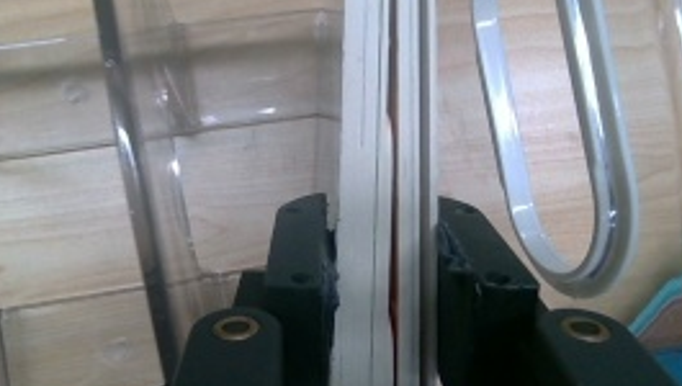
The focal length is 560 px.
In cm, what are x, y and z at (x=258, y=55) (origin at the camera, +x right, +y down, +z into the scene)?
(-3.3, -5.4, 22.4)

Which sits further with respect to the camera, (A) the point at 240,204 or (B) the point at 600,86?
(A) the point at 240,204

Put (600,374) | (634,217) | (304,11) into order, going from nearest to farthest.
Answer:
1. (600,374)
2. (634,217)
3. (304,11)

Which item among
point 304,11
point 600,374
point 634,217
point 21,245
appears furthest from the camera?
point 304,11

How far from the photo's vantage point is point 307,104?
0.737 ft

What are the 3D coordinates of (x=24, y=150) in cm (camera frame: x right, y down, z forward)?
(-12.0, -1.6, 20.7)

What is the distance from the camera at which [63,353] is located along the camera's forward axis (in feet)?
0.66

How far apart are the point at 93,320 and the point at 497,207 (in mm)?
165

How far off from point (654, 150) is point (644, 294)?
0.200ft

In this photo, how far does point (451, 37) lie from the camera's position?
0.23 meters

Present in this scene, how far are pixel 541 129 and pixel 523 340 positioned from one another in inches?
6.85

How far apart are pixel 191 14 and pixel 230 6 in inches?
0.61

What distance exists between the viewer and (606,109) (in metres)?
0.10

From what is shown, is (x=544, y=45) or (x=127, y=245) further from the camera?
(x=544, y=45)

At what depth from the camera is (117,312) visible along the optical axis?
20.5cm

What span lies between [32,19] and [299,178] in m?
0.12

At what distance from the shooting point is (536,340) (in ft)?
0.25

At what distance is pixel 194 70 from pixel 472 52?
112mm

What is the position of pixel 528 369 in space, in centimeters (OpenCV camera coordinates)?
(2.6, 2.4, 7.6)

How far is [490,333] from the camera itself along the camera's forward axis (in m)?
0.08

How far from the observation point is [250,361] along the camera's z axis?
6.6cm

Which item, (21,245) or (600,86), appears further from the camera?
(21,245)

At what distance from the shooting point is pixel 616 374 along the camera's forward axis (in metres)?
0.07
